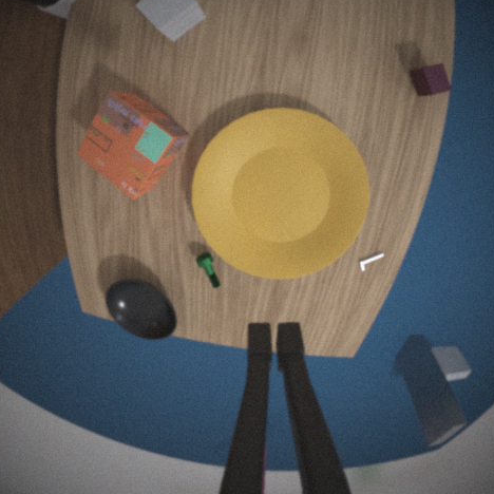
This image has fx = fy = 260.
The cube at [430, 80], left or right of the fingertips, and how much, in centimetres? Right by 19.0 cm
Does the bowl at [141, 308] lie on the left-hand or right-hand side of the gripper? Left
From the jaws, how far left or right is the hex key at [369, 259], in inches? Right by 6.2 in
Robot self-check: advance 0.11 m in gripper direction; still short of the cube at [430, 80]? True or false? True
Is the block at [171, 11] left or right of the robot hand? Left
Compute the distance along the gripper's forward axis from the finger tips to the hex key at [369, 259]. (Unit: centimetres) Roughly 21.0 cm
